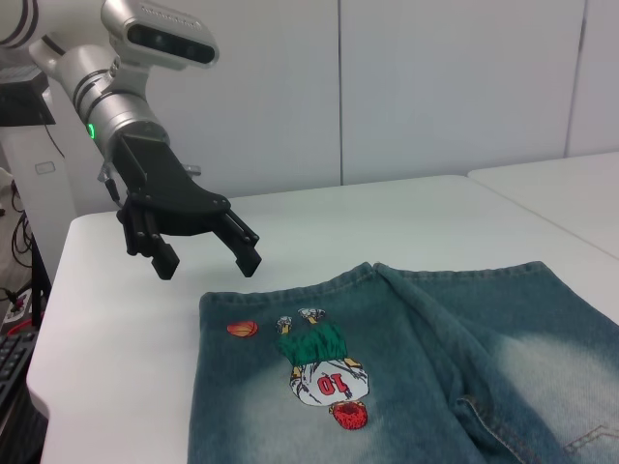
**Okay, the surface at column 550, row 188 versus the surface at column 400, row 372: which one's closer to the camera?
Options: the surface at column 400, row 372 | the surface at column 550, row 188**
the surface at column 400, row 372

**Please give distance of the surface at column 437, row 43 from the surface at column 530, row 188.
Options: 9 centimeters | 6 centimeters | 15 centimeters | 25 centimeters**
25 centimeters

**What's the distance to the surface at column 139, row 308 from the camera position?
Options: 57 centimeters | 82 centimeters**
57 centimeters

